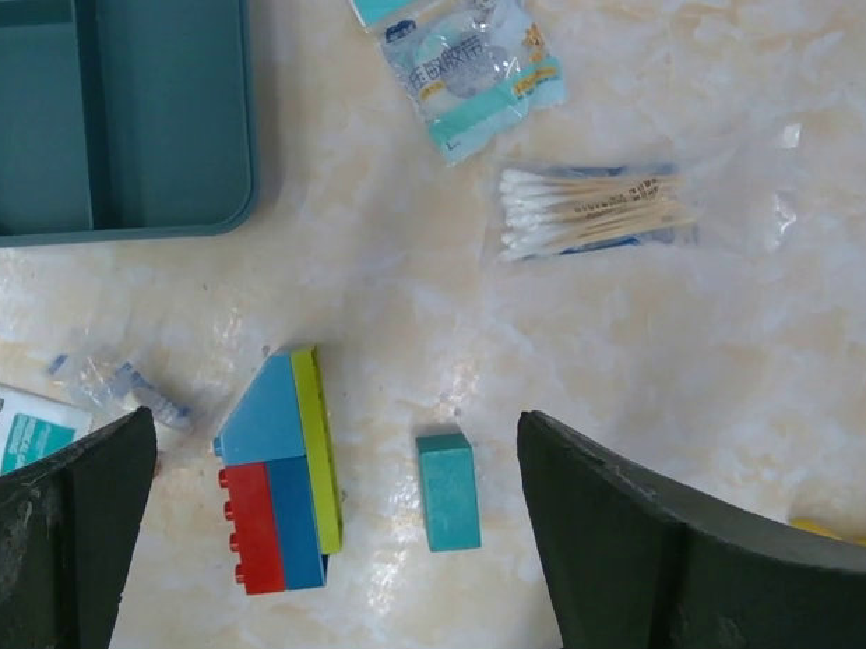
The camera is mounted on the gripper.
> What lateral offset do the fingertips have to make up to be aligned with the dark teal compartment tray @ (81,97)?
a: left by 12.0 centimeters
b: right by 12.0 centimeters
a: left by 12.0 centimeters
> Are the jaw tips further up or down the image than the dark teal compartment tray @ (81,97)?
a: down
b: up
a: down
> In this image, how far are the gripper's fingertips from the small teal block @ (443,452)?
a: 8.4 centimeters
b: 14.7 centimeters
b: 14.7 centimeters
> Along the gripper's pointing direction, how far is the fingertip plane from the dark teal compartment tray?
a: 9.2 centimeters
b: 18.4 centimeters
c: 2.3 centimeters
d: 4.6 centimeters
b: 18.4 centimeters
